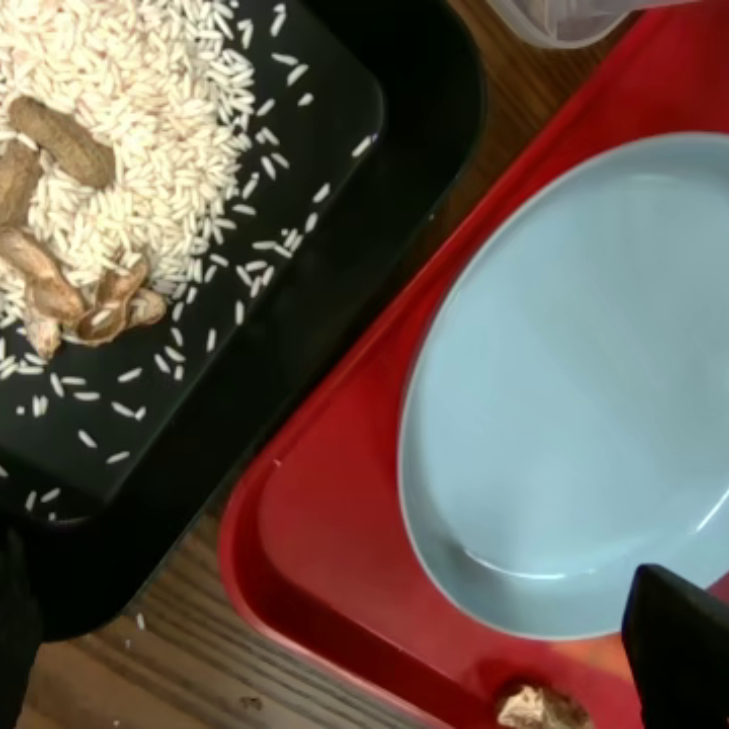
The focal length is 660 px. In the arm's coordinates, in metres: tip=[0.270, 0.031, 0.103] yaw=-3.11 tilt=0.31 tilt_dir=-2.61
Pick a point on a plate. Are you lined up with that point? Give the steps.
Plate: pixel (638, 351)
Where the gripper would land: (236, 385)
Gap right in the image ≈ 0.149 m
Gap up in the image ≈ -0.005 m (measured parallel to the ground, though from here the point appears above the landing spot)
Image right, in the arm's axes = (cos(yaw), sin(yaw)) = (cos(-3.11), sin(-3.11)) = (-1.000, -0.032)
Image up, in the arm's axes = (-sin(yaw), cos(yaw)) = (0.032, -1.000)
Move = gap right · image right + gap up · image up = 0.149 · (-1.000, -0.032) + (-0.005) · (0.032, -1.000) = (-0.149, 0.000) m
Target = tip + move = (0.270, 0.031) + (-0.149, 0.000) = (0.121, 0.031) m
Length of the move = √((-0.149)² + 0.000²) = 0.149 m
Lined up (within 0.02 m)? 0.149 ≥ 0.02, so no
